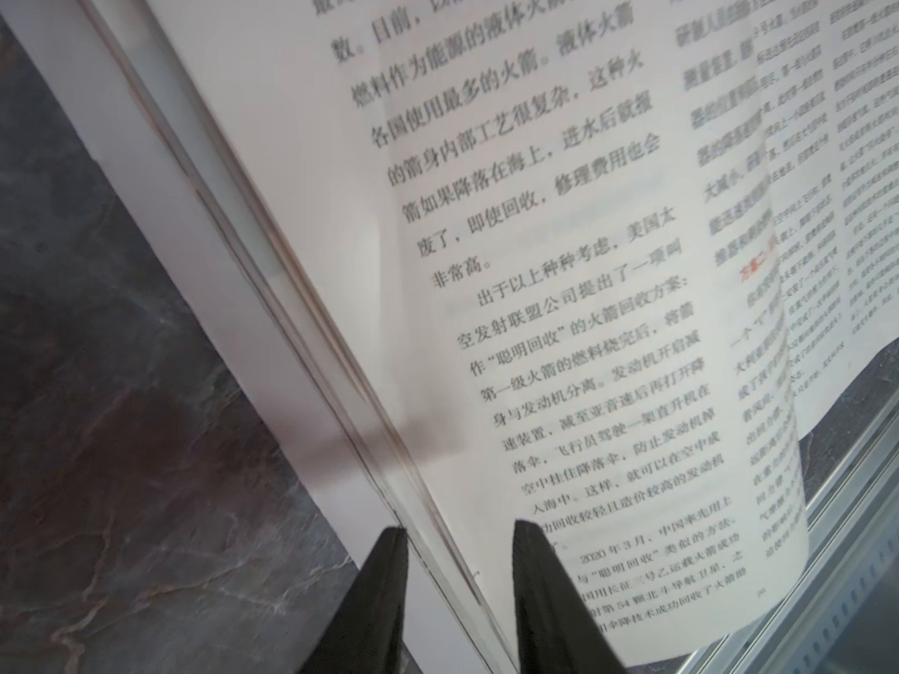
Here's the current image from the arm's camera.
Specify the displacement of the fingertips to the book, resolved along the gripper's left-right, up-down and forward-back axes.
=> right 1.3 in, then up 2.8 in, then forward 1.4 in
